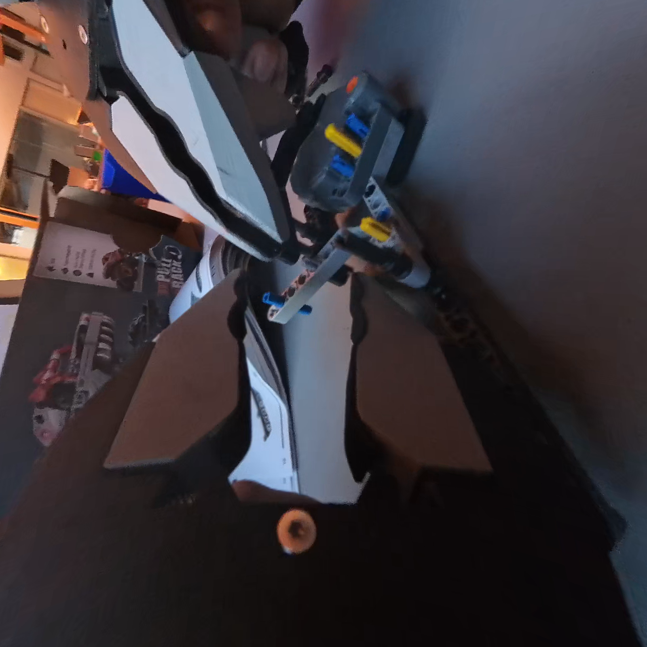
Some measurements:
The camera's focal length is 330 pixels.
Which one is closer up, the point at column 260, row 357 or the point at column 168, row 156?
The point at column 168, row 156
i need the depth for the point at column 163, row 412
7.2 cm
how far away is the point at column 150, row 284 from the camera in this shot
28.9 cm
